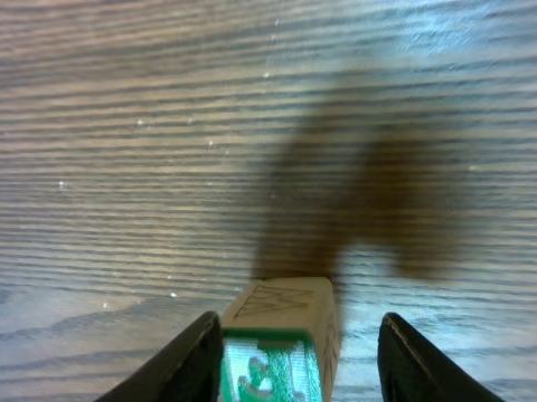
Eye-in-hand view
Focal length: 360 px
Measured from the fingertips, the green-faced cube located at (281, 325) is 5 millimetres away.
